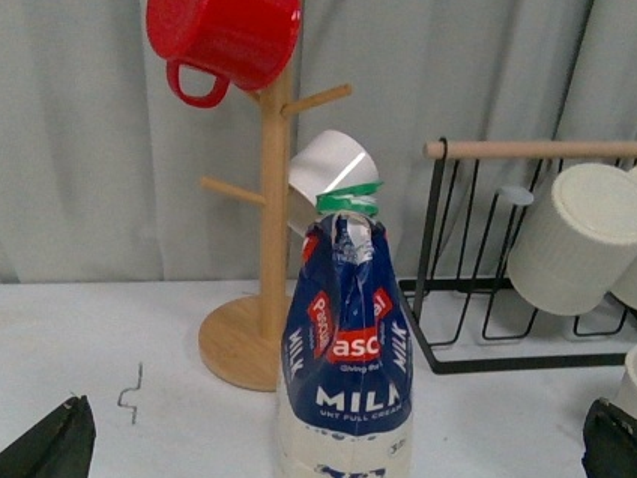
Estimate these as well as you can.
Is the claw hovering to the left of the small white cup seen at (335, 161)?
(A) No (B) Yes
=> (B)
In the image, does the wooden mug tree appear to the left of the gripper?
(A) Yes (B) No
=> (A)
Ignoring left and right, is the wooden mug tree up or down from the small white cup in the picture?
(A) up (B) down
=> (B)
